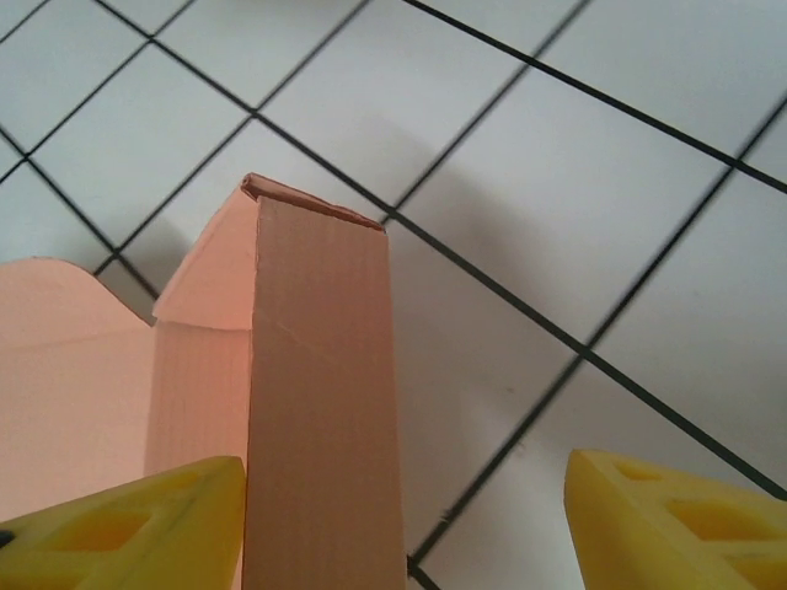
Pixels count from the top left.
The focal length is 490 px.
The arm's lateral step to align the jaws with the paper box located at (290, 393) is 2 cm left.
Looking down the gripper's axis, the fingertips are behind the paper box located at (290, 393) by 1 cm.
